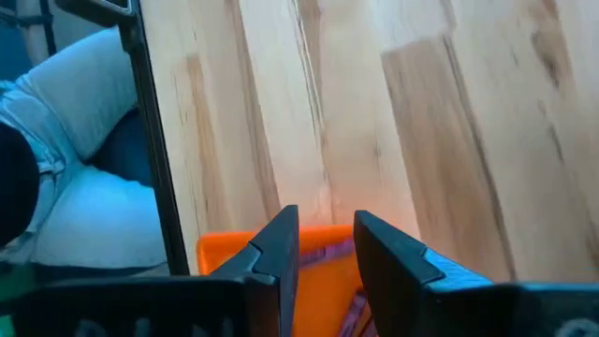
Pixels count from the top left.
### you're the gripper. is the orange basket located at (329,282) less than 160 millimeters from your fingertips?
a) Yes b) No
a)

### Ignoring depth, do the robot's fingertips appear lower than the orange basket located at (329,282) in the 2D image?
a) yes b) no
b)

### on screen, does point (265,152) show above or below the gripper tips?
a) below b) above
b)

